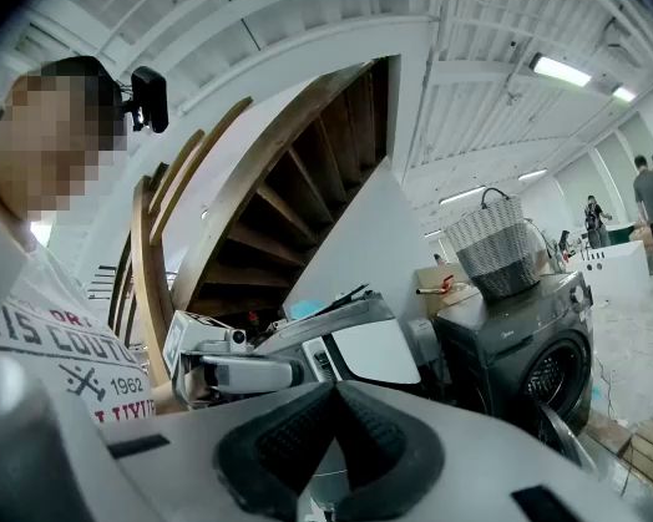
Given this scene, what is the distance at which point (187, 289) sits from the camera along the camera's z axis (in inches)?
33.77

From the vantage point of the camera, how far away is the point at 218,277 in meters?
0.993

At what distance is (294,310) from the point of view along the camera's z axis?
34.25 inches

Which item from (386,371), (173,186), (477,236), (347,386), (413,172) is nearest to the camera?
(347,386)

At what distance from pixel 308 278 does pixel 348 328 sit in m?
1.371

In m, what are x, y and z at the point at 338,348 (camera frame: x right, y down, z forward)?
(0.038, 0.294, 0.590)

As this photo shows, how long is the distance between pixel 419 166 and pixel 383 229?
4.982 feet

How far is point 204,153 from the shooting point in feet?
2.953

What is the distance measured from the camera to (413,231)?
1894mm

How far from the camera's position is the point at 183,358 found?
163 millimetres

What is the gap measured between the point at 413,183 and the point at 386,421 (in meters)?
3.394

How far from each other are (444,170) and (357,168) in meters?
1.892

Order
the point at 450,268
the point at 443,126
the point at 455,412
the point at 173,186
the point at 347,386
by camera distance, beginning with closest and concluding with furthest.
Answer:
the point at 455,412 → the point at 347,386 → the point at 173,186 → the point at 450,268 → the point at 443,126

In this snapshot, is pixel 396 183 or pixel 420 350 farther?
pixel 396 183

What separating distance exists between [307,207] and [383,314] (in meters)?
1.129

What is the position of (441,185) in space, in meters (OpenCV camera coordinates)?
(2.176, -1.516, 3.170)

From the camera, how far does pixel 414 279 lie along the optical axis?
1803mm

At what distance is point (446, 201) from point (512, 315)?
12.936 feet

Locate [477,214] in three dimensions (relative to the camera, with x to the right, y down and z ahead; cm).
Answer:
(63.7, -21.4, 66.0)

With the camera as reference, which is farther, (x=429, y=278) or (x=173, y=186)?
(x=429, y=278)

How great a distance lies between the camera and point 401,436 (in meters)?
0.047

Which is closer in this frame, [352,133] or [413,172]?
[352,133]

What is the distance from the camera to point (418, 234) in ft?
6.173
